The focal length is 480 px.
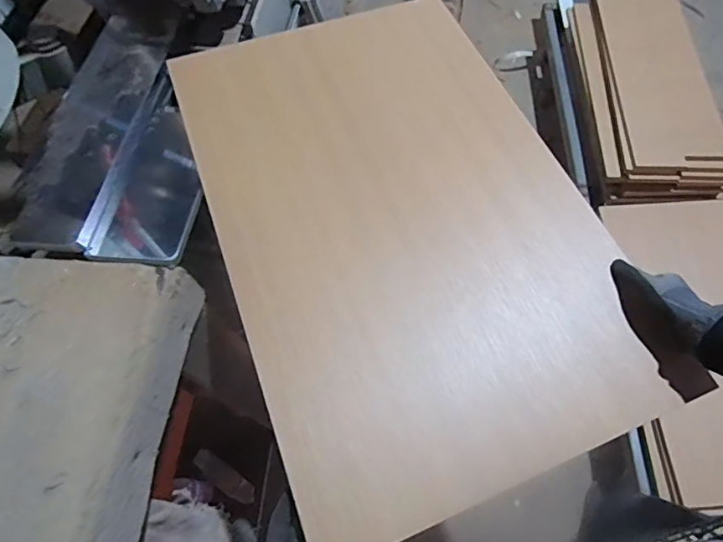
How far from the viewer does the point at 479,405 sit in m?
0.56

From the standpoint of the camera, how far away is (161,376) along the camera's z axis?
674 millimetres

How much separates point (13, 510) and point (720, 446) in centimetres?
125.6

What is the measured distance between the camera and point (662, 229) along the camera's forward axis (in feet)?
4.78

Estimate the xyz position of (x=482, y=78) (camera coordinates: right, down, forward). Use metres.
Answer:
(0.212, -0.330, 0.826)

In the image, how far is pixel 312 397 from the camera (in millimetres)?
584

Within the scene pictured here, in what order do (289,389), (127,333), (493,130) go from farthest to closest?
(493,130)
(127,333)
(289,389)

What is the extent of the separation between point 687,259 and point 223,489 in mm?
1497

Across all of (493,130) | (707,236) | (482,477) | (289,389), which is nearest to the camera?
(482,477)

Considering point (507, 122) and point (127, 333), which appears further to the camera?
point (507, 122)

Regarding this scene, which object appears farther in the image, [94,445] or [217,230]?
[217,230]

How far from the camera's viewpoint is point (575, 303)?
615 millimetres

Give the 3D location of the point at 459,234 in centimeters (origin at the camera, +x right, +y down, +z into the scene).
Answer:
(14.2, -5.0, 67.8)

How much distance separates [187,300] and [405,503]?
417 millimetres

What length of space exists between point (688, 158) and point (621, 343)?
1.11 metres

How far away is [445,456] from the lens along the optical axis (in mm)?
537

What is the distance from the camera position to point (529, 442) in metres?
0.53

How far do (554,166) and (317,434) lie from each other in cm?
52.5

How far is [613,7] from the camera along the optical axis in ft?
5.51

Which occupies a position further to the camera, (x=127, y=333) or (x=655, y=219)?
(x=655, y=219)

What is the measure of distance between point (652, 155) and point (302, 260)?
1.24 metres

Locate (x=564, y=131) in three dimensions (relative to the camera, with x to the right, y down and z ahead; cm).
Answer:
(75.0, -51.2, 172.3)

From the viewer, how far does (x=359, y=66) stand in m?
0.85
